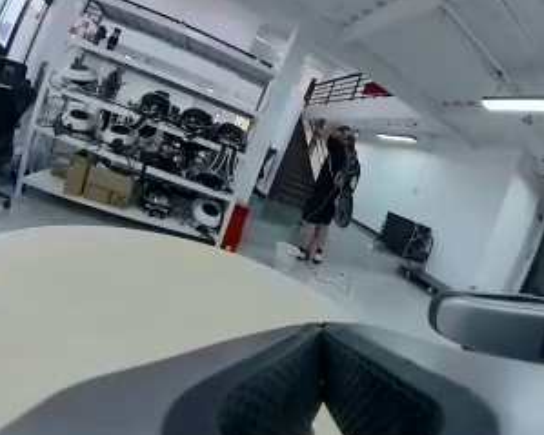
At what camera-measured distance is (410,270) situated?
4486mm

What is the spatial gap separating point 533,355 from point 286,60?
330.2 cm

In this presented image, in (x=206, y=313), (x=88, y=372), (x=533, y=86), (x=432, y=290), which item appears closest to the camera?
(x=88, y=372)

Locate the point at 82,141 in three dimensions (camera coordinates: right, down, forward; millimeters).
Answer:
(-1694, -633, 2199)

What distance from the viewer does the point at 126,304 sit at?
0.516 metres

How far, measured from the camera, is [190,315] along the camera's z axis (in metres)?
0.565

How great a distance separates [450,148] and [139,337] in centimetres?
594.9

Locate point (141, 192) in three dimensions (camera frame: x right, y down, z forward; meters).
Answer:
(-1.288, -0.232, 2.629)

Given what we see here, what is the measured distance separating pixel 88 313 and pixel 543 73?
3555 mm

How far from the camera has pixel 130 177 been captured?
2406mm

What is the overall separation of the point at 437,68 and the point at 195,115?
292.2cm

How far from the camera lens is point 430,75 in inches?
117.34

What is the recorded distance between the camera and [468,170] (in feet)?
14.033

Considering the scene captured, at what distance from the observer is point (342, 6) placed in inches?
95.00

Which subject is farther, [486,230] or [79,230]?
[486,230]

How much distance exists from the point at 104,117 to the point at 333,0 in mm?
2646

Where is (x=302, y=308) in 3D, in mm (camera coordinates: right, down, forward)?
(82, 256, 753)

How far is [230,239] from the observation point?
9.259 feet

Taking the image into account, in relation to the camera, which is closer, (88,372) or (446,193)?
(88,372)

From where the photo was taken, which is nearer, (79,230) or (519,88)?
(79,230)

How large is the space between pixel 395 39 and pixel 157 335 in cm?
350.2

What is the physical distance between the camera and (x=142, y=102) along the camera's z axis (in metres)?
2.311

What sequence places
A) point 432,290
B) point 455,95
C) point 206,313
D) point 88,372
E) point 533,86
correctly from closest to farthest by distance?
1. point 88,372
2. point 206,313
3. point 533,86
4. point 455,95
5. point 432,290
